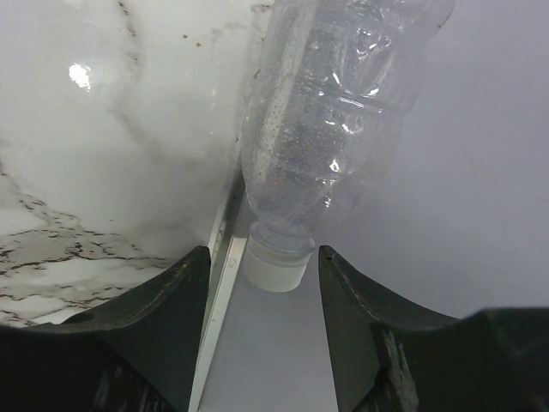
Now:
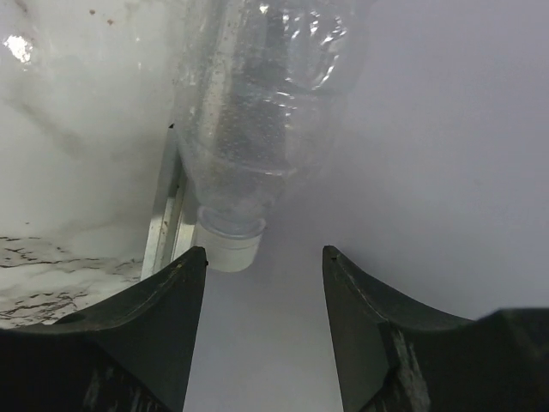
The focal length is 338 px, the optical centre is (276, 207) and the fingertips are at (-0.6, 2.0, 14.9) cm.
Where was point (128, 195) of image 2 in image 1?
[196, 201]
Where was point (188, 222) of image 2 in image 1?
[241, 235]
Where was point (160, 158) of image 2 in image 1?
[225, 169]
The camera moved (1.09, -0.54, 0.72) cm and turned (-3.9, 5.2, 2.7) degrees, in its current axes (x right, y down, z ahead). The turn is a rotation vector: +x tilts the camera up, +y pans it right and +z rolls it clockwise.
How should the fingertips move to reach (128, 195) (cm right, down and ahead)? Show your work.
In image 1: (196, 201)
Lens distortion: small
Without the rotation = (196, 201) rotated by (3.9, -5.2, -2.7) degrees = (162, 182)
Shift in x = 162 - 128 = 34 px
Pixels from centre = 162 - 276 = -114 px
Depth = (focal length * move right - pixels from centre * move ahead) / shift = (338 * 1.09 - (-114) * 0.72) / 34 = (368.42 - (-82.08)) / 34 = 450.5 / 34 = 13.2 cm
Right of the camera = (x - centre x) * depth / focal length = (128 - 276) * 13.2 / 338 = -5.8 cm
Down from the camera = (y - centre y) * depth / focal length = (195 - 207) * 13.2 / 338 = -0.5 cm
Offset = (right, down, depth) - fingertips = (-5.8, -0.5, 13.2) - (-0.6, 2.0, 14.9) = (-5.2, -2.5, -1.7) cm
Between the fingers? no
